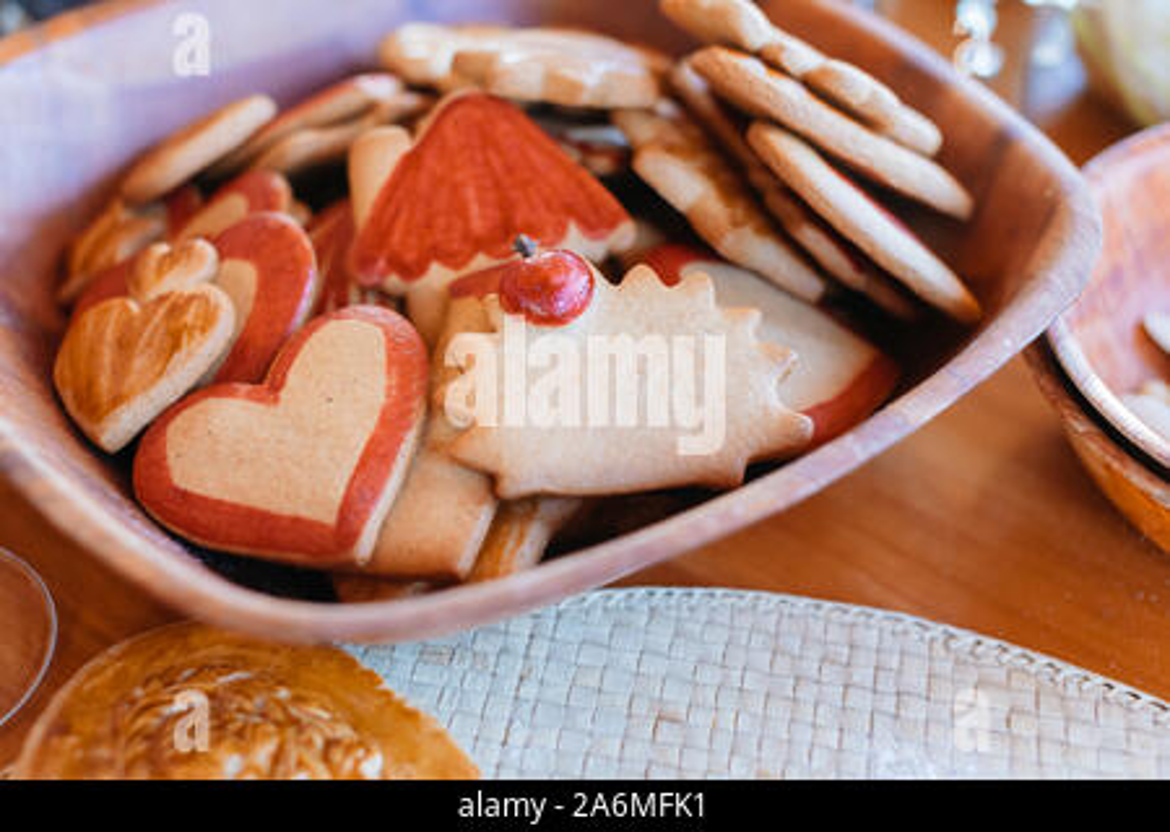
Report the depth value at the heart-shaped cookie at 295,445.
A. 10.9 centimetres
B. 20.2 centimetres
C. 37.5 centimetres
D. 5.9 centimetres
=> C.
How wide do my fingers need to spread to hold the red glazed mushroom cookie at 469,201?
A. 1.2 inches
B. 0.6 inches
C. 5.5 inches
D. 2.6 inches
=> D.
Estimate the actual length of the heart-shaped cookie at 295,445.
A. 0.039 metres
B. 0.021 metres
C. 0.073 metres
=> C.
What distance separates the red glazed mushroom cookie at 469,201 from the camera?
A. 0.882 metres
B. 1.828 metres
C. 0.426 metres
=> C.
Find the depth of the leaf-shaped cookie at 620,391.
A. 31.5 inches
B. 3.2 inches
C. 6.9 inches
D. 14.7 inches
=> D.
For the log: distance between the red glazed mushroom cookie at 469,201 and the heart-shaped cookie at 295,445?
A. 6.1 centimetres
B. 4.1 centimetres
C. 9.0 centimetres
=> C.
